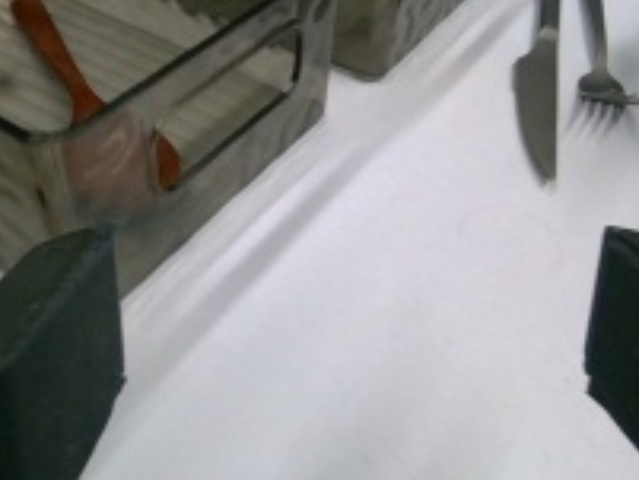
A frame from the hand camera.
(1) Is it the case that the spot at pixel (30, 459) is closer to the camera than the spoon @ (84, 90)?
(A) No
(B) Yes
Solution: (B)
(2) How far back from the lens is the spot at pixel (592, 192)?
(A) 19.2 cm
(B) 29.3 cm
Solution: (B)
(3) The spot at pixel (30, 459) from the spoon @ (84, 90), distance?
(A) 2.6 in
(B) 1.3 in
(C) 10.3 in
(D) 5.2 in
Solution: (C)
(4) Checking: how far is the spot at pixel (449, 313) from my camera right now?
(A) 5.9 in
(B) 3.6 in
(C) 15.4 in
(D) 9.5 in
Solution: (D)
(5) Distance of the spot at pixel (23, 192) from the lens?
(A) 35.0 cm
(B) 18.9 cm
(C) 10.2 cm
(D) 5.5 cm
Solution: (B)
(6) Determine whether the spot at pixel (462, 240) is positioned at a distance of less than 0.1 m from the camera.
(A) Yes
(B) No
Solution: (B)
